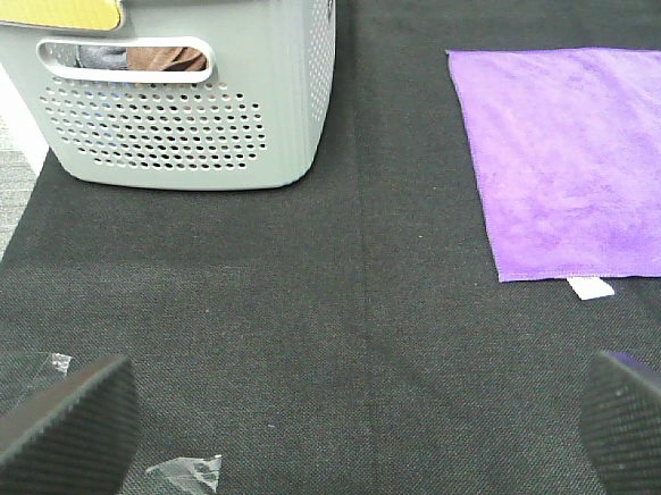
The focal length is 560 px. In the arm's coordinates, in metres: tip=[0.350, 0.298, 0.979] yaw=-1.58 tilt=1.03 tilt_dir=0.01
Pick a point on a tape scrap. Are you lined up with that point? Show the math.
Tape scrap: pixel (189, 473)
Spot straight below the gripper: below the picture
Gap right in the picture ≈ -0.111 m
Gap up in the picture ≈ 0.059 m
Picture right, in the arm's axes = (cos(yaw), sin(yaw)) = (cos(-1.58), sin(-1.58)) = (-0.009, -1.000)
Picture up, in the arm's axes = (-sin(yaw), cos(yaw)) = (1.000, -0.009)
Move = gap right × picture right + gap up × picture up = -0.111 × (-0.009, -1.000) + 0.059 × (1.000, -0.009) = (0.060, 0.110) m
New position = tip + move = (0.350, 0.298) + (0.060, 0.110) = (0.410, 0.408) m
Distance to move = √(0.060² + 0.110²) = 0.125 m
Lined up (within 0.02 m)? 0.125 ≥ 0.02, so no
